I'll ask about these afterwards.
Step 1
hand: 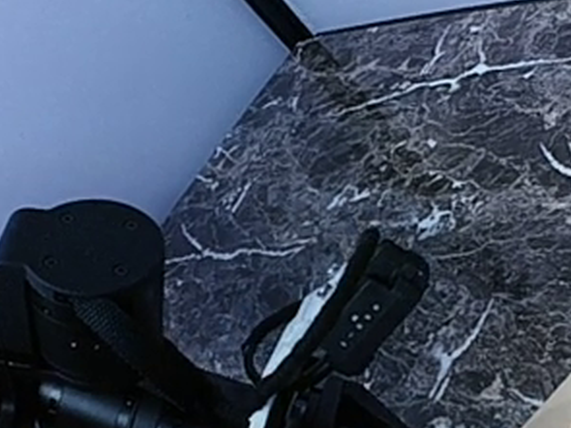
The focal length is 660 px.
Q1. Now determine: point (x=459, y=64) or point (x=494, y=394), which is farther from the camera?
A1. That's point (x=459, y=64).

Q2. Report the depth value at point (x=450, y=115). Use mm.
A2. It's 530 millimetres away.

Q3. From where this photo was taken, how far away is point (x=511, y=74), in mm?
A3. Around 505 millimetres.

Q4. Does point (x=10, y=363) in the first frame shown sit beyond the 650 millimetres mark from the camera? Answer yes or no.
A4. no

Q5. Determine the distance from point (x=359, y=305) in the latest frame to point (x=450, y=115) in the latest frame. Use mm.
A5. roughly 318 millimetres

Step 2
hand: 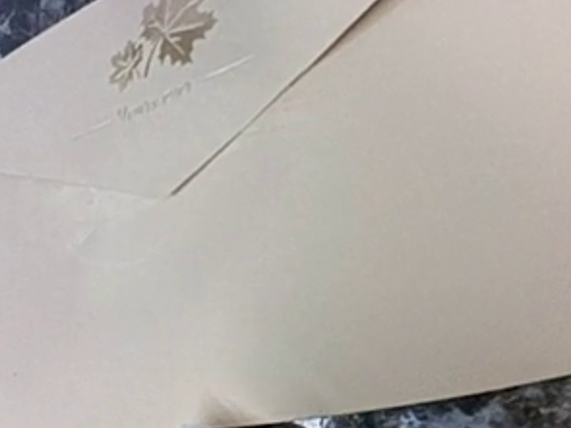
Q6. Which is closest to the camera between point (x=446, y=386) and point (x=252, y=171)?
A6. Pretty sure it's point (x=446, y=386).

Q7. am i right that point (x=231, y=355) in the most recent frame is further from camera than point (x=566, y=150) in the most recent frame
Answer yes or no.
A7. yes

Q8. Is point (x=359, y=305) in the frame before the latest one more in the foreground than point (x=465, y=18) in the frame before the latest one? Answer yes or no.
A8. yes

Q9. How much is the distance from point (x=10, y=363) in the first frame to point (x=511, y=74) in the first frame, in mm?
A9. Estimated: 422 millimetres.

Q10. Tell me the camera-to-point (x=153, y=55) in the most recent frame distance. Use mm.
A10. I'd say 149 millimetres.

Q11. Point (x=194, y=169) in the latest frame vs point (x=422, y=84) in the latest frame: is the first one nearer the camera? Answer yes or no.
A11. no

